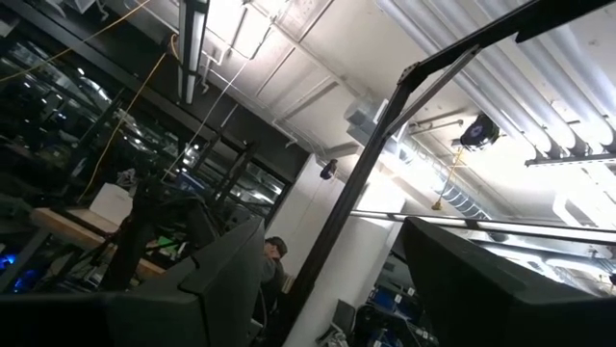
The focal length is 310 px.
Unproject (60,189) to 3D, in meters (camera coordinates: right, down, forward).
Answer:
(-3.307, 0.172, 4.072)

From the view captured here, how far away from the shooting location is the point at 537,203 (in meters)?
3.372

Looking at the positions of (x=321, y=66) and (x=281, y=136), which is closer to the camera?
(x=321, y=66)

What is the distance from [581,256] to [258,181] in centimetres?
445.5

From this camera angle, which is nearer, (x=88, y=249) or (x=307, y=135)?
(x=88, y=249)

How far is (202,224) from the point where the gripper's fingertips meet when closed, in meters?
0.575

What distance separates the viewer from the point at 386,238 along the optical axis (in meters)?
5.769

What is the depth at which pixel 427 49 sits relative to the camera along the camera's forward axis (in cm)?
188.9

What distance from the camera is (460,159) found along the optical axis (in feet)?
11.474

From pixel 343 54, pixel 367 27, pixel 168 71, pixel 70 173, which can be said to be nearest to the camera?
pixel 367 27

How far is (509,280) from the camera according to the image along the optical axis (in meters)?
0.063

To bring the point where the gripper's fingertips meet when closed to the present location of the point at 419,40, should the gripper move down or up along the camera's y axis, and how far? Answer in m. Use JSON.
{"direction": "up", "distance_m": 0.833}

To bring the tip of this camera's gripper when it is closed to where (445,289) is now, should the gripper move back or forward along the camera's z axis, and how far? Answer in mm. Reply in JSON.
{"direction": "back", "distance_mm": 29}

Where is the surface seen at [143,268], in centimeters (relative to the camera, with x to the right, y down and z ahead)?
(-98.2, 54.2, 182.4)

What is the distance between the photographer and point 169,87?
5084mm

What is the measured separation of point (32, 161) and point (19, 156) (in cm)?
13.6

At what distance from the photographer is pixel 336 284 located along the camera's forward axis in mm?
5883

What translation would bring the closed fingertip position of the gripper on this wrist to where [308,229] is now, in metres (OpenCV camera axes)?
(-0.042, 0.922, 5.393)

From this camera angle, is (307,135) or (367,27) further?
(307,135)

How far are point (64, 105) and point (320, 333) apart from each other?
18.914 ft

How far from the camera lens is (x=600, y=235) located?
2.149 meters

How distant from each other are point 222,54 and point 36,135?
2.812 meters

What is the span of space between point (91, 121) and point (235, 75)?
2224mm

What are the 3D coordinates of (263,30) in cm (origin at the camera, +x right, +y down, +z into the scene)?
(-52.9, -163.9, 348.6)

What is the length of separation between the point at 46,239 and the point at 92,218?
27.3 cm

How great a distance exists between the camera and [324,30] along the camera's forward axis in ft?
9.826

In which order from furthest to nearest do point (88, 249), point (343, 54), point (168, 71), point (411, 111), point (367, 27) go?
point (168, 71) > point (343, 54) > point (367, 27) > point (88, 249) > point (411, 111)
